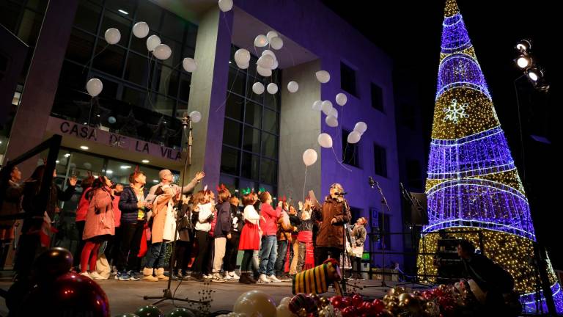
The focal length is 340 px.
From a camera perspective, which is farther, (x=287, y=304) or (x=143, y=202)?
(x=143, y=202)

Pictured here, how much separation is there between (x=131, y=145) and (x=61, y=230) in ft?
9.11

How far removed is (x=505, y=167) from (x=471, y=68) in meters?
2.82

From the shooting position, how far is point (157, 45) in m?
8.47

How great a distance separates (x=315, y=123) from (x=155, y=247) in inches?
362

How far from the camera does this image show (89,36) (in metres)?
10.6

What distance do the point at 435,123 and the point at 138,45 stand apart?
9954 mm

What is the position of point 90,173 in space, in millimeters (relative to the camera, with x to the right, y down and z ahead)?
(-3542, 279, 6250)

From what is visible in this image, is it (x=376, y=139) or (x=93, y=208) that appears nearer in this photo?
(x=93, y=208)

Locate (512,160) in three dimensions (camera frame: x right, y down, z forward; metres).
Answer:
(5.51, 0.04, 8.05)

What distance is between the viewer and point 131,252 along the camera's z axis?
232 inches

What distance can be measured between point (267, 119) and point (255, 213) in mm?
8440

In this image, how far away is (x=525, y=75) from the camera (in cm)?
560

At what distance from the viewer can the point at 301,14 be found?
46.2ft

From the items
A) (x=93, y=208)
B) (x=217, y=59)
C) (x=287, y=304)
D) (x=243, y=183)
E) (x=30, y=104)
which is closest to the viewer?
(x=287, y=304)

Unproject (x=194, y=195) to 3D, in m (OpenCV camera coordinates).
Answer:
(-1.92, 0.82, 7.43)

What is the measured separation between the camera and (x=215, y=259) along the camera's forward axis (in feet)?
22.7

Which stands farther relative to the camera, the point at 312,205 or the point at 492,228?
the point at 492,228

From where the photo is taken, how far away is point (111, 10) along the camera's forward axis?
11180 mm

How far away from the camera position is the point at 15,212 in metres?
4.29

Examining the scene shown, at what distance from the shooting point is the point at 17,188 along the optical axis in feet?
12.0

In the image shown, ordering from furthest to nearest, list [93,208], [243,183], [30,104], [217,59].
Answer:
[243,183] → [217,59] → [30,104] → [93,208]

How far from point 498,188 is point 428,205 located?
5.47 ft
